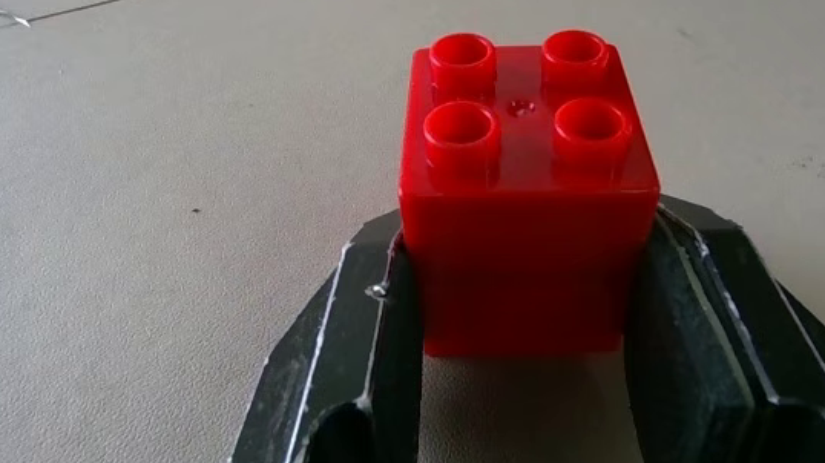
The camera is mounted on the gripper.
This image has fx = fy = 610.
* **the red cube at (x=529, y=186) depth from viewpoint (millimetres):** 69
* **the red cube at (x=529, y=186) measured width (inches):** 1.2
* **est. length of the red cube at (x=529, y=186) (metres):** 0.045
